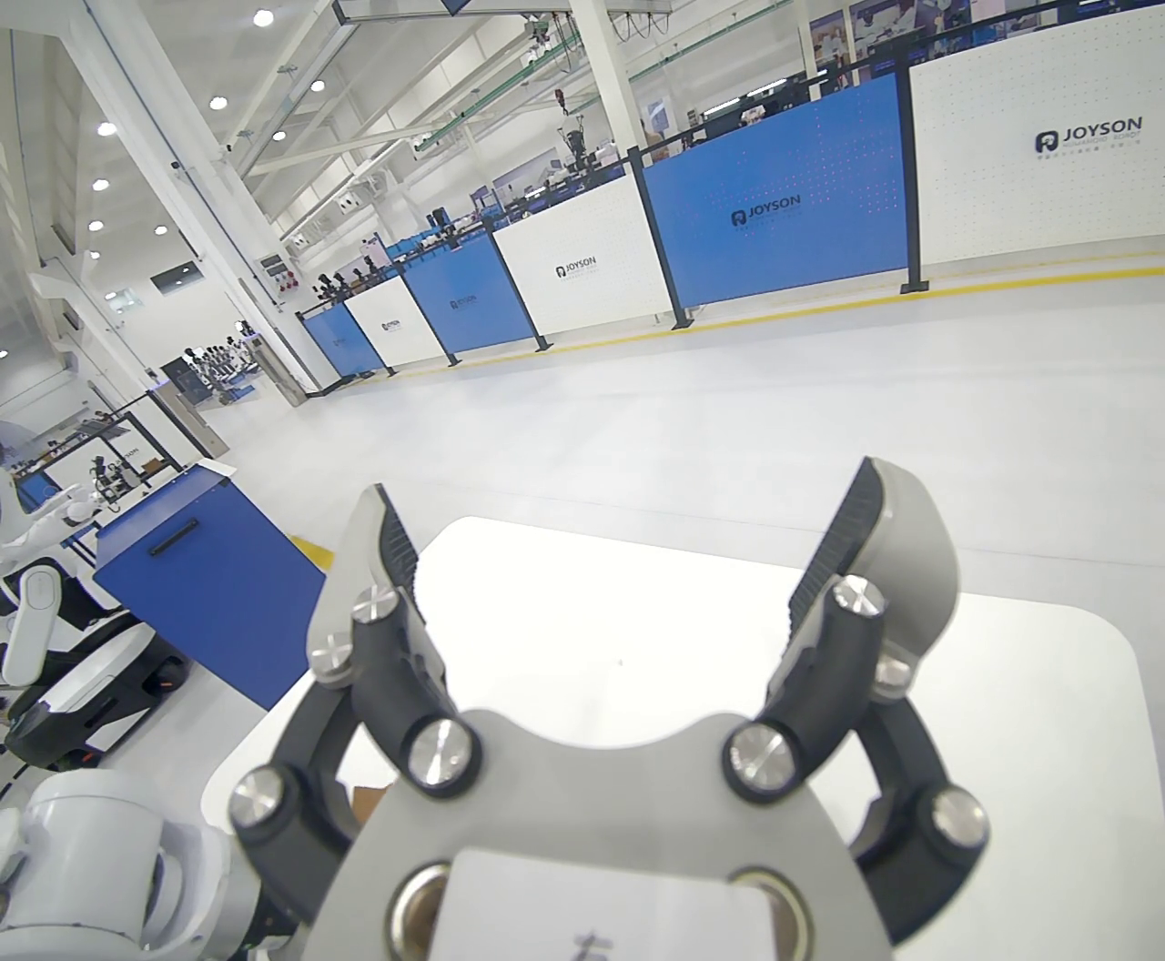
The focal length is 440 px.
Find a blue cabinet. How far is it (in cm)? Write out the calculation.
Pixel: (209, 583)
Opposite edges: (166, 640), (273, 523)
Size in pixels = sqrt((273 - 166)^2 + (640 - 523)^2) = 159 px
True size ≈ 41.9 cm
Distance from the camera = focal length * true size / size in pixels = 440 * 41.9 / 159 = 115.9 cm
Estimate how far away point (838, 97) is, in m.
2.117
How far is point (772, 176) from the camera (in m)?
2.504
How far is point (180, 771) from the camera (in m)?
1.415
